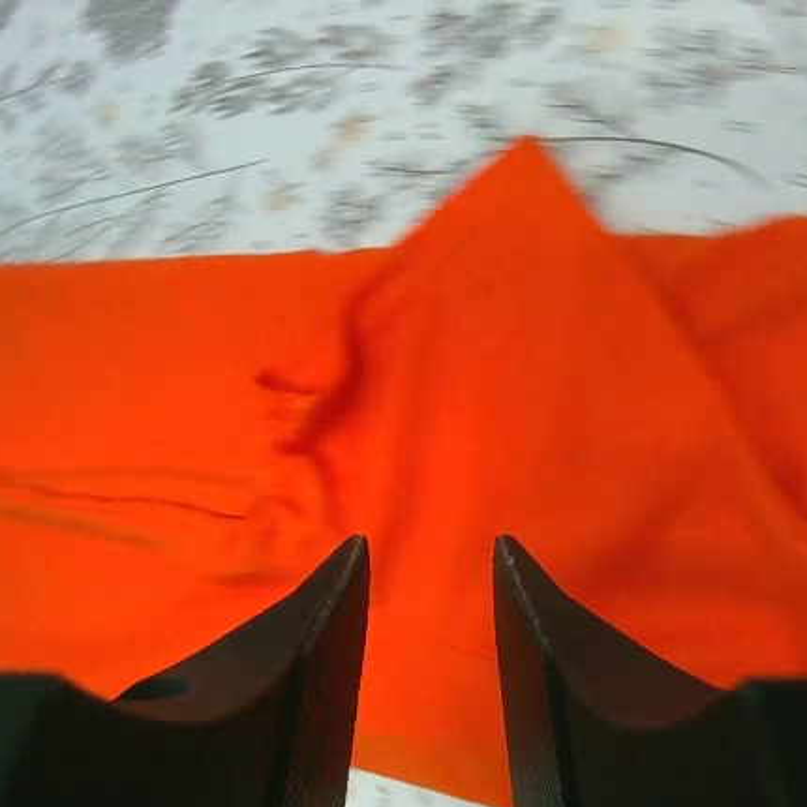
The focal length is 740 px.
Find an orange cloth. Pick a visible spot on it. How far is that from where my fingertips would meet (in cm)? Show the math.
Where the fingertips would meet: pixel (429, 553), depth: about 14.9 cm
Orange cloth: pixel (100, 458), depth: about 32.5 cm
Forward = object depth - fingertip depth = 32.5 - 14.9 = 17.6 cm
Right of the fingertips: about -14.7 cm
Down from the fingertips: about -1.9 cm
Total distance = sqrt(forward^2 + right^2 + down^2) = sqrt(17.6^2 + (-14.7)^2 + (-1.9)^2) = 23.0 cm
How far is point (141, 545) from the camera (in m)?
0.31
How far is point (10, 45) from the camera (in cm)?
35.9
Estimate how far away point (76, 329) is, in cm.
33.4
